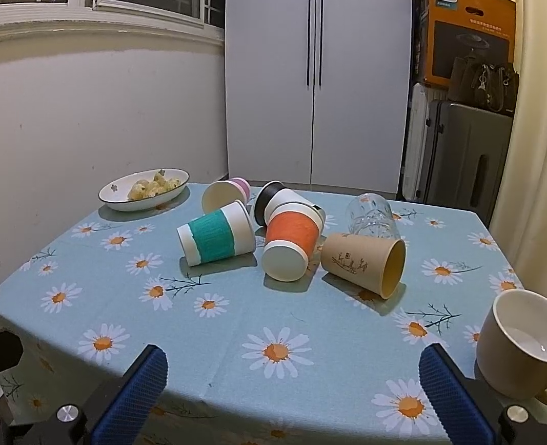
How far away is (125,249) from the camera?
459 millimetres

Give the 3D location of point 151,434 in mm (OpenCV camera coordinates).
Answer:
(-156, 253, 301)

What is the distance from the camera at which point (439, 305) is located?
1.065ft

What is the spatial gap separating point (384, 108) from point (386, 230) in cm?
138.1

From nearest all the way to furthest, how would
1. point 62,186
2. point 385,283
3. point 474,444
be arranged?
1. point 474,444
2. point 385,283
3. point 62,186

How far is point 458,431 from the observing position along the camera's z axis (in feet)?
0.21

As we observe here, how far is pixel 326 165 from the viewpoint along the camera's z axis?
68.46 inches

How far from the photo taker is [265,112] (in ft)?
5.55

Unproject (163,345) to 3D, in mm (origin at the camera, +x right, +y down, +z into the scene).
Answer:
(-111, 119, 283)

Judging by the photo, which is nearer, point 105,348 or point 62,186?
point 105,348

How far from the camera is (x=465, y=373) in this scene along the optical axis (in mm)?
233

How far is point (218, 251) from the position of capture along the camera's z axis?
1.305ft

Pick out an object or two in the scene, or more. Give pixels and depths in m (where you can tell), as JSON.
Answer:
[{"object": "pink-based cup", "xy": [226, 193], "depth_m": 0.502}, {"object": "blue daisy cloth", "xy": [321, 332], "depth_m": 0.299}, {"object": "beige mug", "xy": [529, 350]}, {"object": "teal-sleeved cup", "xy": [217, 239], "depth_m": 0.393}, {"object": "black-based cup", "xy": [277, 204], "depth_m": 0.452}, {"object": "clear glass", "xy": [370, 216]}]

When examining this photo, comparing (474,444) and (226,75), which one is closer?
(474,444)

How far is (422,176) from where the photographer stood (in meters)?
1.34

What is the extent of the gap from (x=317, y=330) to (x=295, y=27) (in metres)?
1.63

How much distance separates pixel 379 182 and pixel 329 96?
554mm

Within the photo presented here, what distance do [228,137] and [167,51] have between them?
0.72 m
